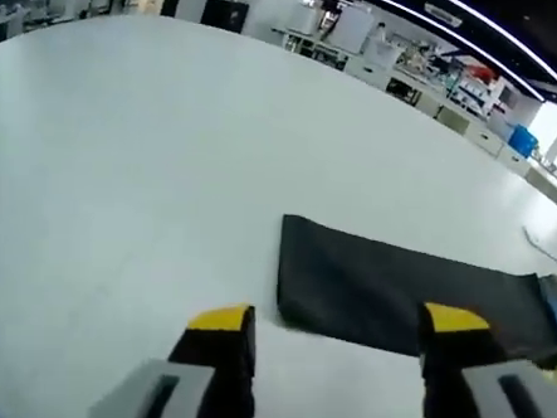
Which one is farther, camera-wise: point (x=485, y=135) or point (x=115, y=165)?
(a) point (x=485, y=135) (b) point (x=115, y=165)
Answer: (a)
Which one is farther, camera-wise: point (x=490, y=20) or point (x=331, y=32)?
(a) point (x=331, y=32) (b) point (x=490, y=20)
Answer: (b)
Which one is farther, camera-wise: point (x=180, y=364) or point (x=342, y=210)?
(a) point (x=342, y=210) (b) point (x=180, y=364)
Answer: (a)
